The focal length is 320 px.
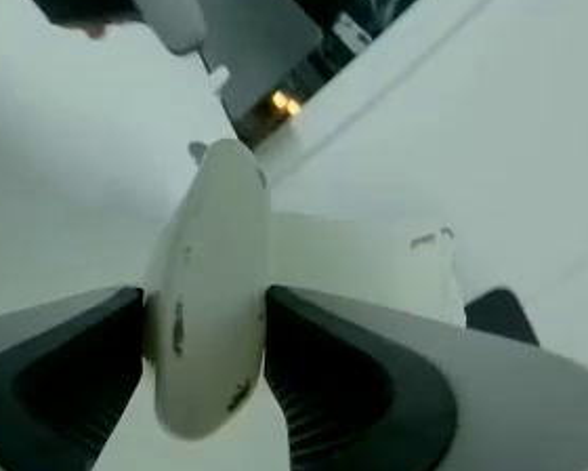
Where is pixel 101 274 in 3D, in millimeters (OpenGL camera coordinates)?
(-161, -43, -251)

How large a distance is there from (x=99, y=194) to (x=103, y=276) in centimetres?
8.6

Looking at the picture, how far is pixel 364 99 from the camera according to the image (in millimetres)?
611

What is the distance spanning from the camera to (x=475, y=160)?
0.547 meters

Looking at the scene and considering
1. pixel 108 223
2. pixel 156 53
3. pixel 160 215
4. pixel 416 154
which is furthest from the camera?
pixel 416 154

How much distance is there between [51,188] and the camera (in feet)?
0.764

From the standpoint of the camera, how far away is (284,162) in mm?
714

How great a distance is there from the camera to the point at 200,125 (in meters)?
0.495

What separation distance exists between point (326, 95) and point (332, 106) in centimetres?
2.8

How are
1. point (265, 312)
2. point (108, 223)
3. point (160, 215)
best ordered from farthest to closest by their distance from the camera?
point (160, 215), point (108, 223), point (265, 312)

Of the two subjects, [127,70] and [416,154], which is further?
[416,154]

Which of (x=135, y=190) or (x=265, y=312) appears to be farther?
(x=135, y=190)

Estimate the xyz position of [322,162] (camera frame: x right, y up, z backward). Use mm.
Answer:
(63, 150, -677)

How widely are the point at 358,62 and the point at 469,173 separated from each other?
304 mm

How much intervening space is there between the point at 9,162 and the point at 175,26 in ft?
0.706

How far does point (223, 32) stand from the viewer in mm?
567

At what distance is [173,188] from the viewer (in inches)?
14.67

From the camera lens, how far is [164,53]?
0.512 m

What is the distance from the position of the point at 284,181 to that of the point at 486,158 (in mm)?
405

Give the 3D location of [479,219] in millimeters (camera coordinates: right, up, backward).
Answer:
(323, 11, -557)

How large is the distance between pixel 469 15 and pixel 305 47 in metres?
0.332

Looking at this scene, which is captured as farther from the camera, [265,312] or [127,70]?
[127,70]

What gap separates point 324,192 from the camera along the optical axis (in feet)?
2.251
